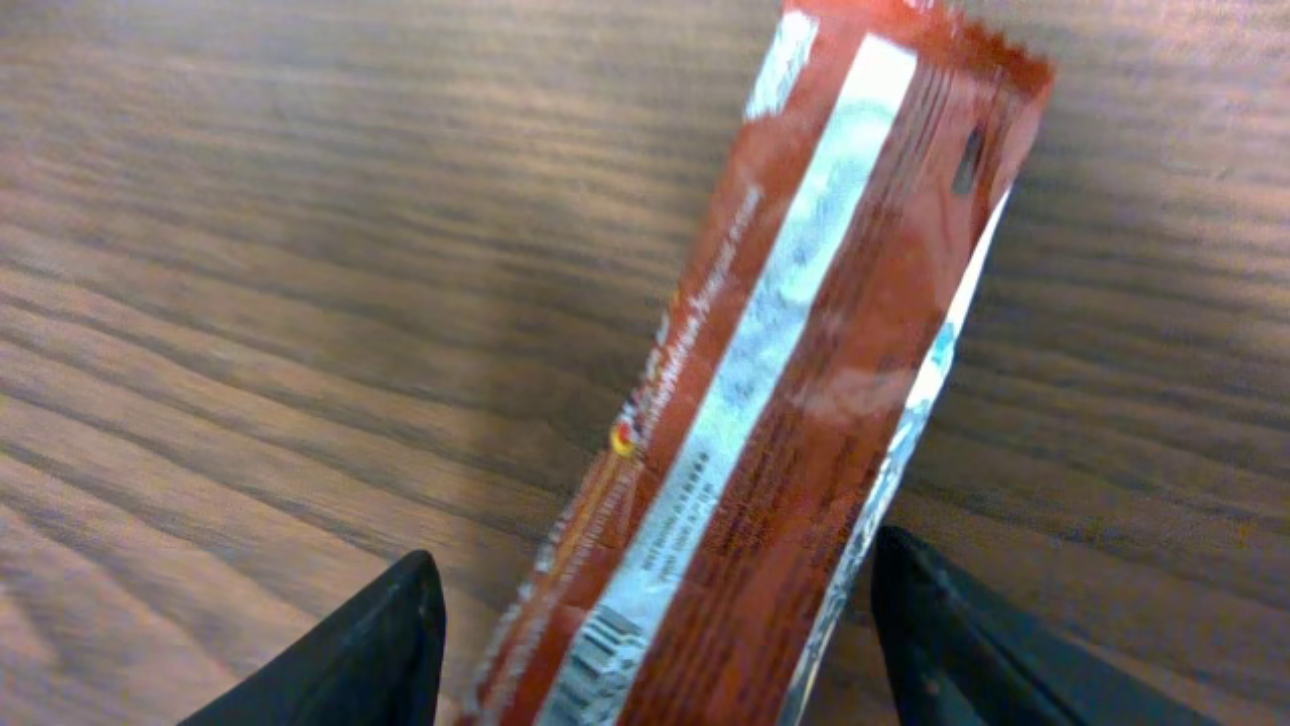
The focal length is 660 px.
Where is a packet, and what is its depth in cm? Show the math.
Location: (666, 628)
Endpoints: (655, 345), (910, 455)
Size in pixels = √((910 - 655)² + (455 - 345)²) = 278 px
Actual size ≈ 3.7 cm
Distance from the camera = focal length · actual size / size in pixels = 660 · 3.7 / 278 = 8.8 cm
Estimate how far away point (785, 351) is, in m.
0.09
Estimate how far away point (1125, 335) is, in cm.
10.5
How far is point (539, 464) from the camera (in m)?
0.12
